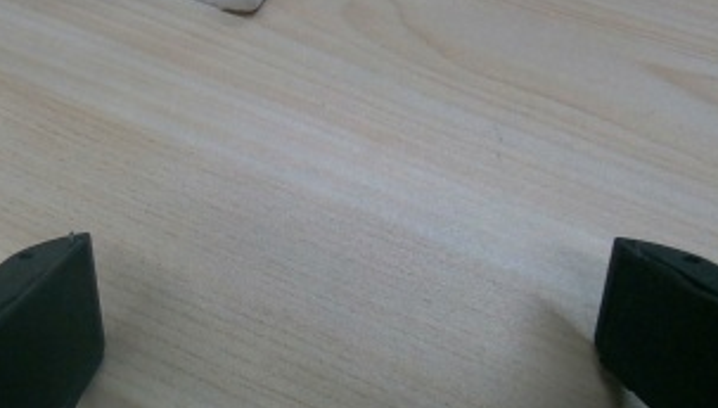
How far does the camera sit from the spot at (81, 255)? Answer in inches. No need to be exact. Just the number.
3
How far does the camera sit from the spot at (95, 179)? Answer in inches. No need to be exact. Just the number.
4
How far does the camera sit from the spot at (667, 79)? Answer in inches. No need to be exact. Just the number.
5
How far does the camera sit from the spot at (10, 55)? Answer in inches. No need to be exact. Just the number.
5
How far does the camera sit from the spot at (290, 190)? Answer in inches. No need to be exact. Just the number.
4
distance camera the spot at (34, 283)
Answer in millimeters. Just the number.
62
